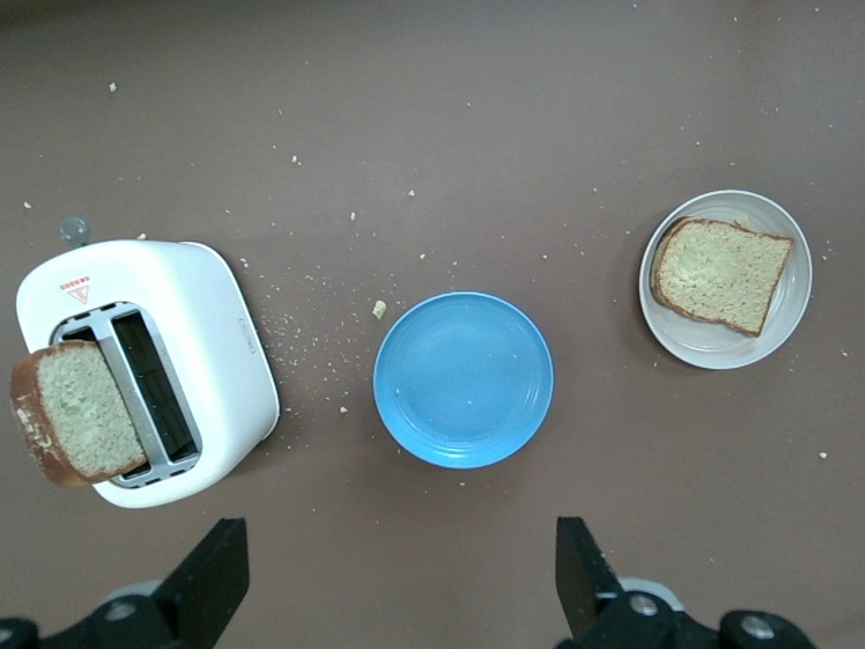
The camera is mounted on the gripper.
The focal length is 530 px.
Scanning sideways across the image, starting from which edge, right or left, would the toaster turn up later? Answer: right
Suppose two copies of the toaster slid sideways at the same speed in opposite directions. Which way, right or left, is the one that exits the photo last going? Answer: right
